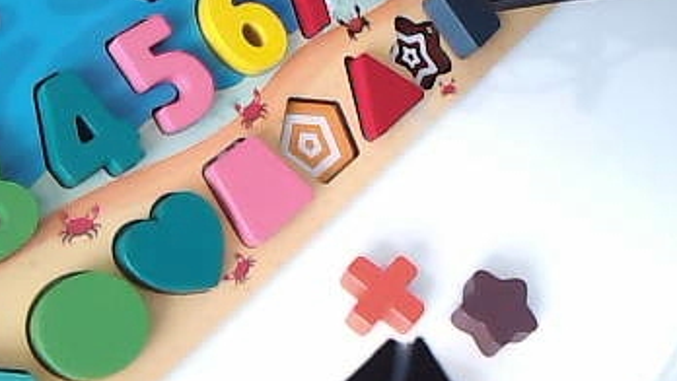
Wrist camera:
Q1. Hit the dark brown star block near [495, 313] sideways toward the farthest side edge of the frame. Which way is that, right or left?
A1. Left.

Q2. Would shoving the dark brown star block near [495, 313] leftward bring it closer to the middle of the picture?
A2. Yes.

